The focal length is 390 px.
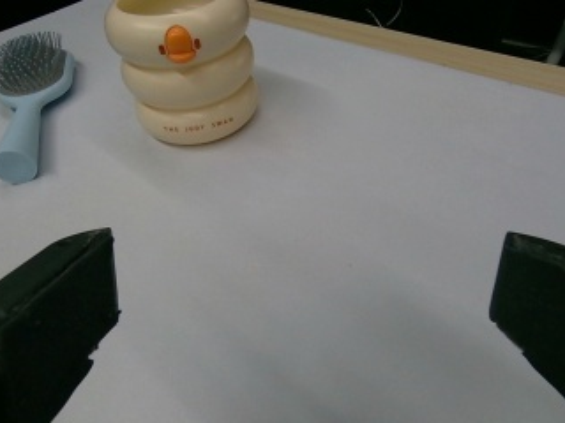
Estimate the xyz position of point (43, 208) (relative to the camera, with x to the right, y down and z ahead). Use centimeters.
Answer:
(-17.3, -0.2, 26.8)

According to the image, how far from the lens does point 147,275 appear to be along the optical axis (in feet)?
0.730

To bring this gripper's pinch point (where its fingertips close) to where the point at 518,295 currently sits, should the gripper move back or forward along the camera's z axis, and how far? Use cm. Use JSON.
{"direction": "back", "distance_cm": 3.6}

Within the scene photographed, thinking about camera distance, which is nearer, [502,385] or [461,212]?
[502,385]

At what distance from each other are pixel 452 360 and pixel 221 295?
0.118 m

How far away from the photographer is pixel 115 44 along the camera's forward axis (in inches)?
9.97

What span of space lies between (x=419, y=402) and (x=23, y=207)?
0.283 m

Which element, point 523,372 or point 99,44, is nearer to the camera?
point 523,372

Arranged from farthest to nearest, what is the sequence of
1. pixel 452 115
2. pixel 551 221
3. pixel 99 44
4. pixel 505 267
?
pixel 99 44
pixel 452 115
pixel 551 221
pixel 505 267

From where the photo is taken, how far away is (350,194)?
257 mm

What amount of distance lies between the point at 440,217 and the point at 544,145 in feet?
0.359

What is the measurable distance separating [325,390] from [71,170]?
0.251 metres

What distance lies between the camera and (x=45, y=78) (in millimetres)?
360

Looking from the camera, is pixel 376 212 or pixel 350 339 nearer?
pixel 350 339

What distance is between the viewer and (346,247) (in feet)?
0.743

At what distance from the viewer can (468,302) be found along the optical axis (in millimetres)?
197

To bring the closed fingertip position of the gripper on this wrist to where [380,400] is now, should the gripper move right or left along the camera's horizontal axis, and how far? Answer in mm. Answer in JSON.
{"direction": "right", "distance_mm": 39}

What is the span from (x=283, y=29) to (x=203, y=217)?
30.1 cm

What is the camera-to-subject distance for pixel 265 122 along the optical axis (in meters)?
0.322

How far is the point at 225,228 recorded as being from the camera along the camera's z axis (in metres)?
0.244

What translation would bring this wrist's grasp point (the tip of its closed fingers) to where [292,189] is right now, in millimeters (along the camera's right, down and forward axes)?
(3, -22, 152)

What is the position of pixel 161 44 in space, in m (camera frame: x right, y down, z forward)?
(-0.077, -0.106, 0.239)

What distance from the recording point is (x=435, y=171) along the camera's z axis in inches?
10.49

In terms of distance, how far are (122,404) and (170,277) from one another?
0.229 ft

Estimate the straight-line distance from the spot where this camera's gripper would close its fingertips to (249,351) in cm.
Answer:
10.0

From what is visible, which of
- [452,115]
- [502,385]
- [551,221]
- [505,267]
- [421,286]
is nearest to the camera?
[505,267]

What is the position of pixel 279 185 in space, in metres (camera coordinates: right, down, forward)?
(-0.002, -0.018, 0.267)
